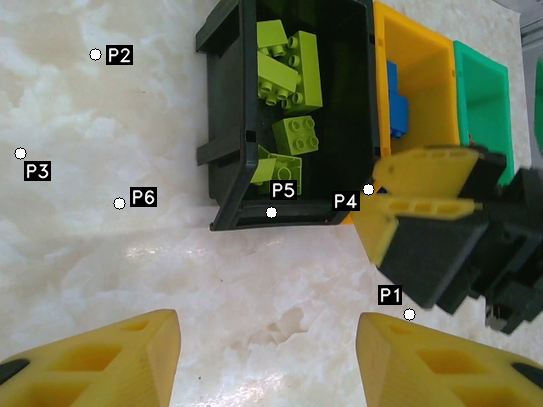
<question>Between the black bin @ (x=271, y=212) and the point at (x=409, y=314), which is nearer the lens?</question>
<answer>black bin @ (x=271, y=212)</answer>
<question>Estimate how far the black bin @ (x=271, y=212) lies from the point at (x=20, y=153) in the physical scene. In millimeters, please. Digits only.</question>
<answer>163</answer>
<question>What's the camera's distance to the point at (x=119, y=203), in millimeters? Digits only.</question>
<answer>227</answer>
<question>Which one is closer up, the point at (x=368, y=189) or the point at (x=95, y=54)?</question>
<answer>point at (x=95, y=54)</answer>
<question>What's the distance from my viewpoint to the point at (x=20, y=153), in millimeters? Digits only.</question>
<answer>198</answer>
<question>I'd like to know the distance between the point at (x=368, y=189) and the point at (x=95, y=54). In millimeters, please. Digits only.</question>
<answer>221</answer>
